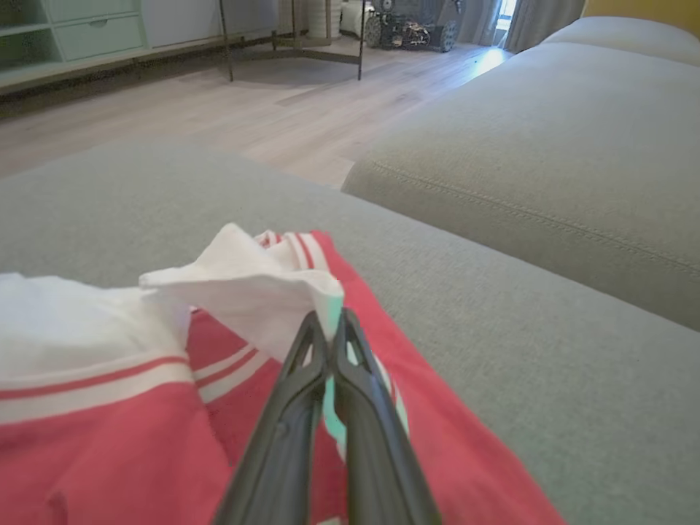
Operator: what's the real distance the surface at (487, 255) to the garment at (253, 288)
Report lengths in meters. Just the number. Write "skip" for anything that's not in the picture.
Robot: 0.197
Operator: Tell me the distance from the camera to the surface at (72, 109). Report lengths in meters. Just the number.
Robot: 1.632
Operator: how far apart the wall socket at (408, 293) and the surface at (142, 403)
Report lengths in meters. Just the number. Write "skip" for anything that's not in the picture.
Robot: skip
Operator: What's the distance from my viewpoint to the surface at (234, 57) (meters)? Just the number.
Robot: 2.439
